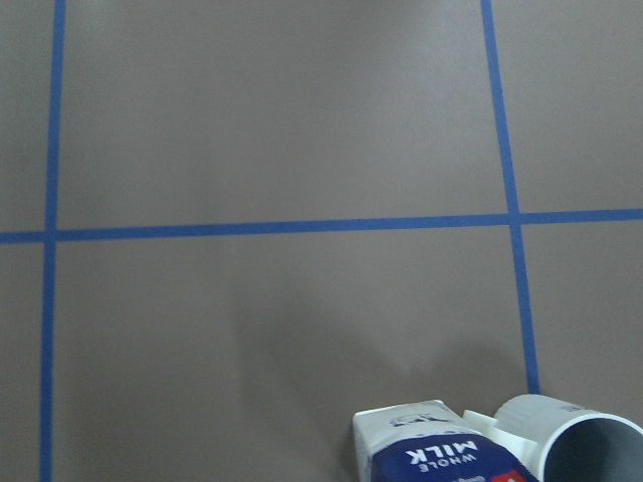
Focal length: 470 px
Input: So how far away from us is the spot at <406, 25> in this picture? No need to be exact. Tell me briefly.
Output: Relative to the camera, the spot at <406, 25> sits at a depth of 43 cm.
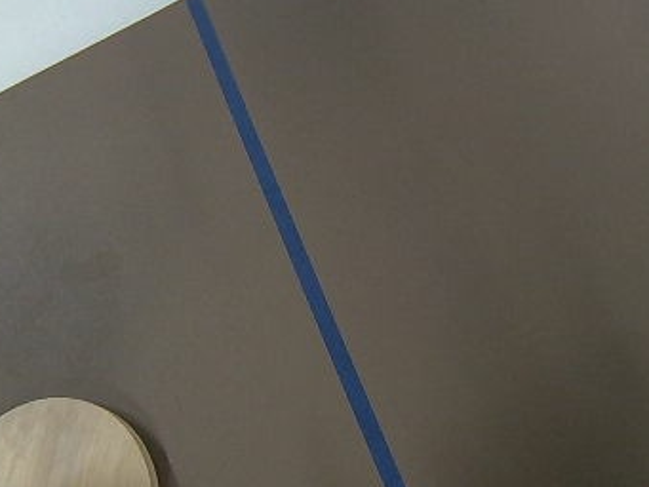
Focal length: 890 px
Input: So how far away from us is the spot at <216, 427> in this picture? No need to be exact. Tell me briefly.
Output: Relative to the camera, the spot at <216, 427> sits at a depth of 49 cm.
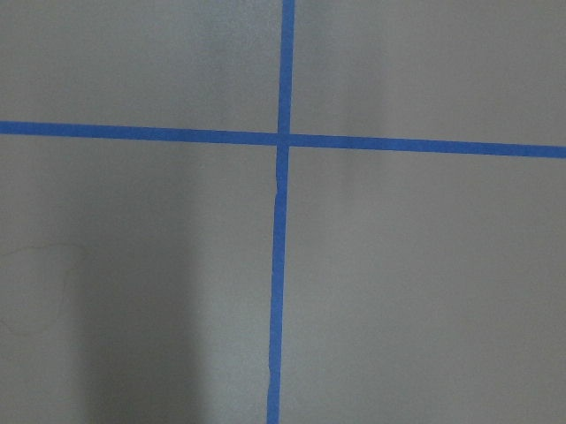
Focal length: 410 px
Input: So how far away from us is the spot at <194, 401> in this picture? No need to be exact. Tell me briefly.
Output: Relative to the camera, the spot at <194, 401> sits at a depth of 33 cm.
